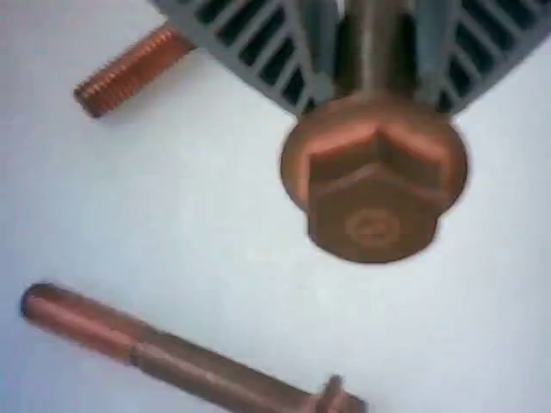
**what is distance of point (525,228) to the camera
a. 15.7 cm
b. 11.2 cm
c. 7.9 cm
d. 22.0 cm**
d

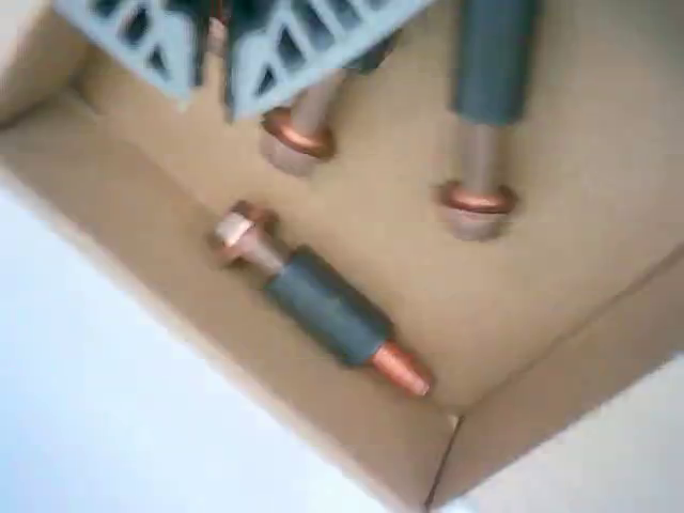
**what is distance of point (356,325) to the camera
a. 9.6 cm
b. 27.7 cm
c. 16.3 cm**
c

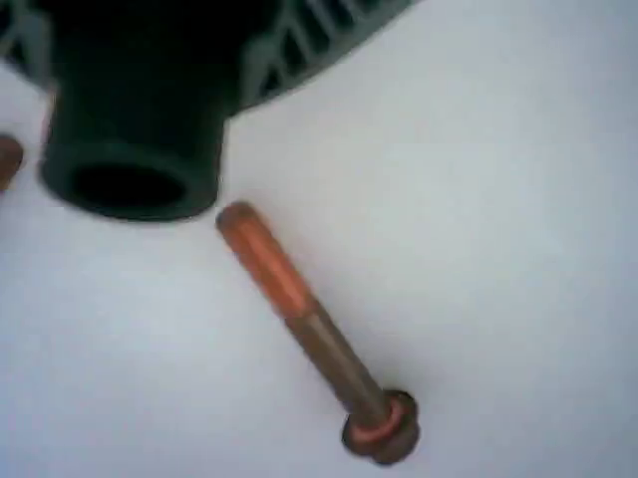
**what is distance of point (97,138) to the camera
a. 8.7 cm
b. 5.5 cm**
b

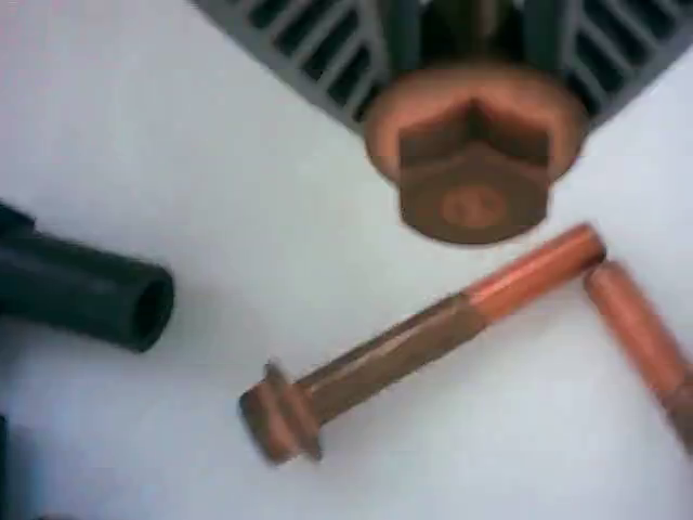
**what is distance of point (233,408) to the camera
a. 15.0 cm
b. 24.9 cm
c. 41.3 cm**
b

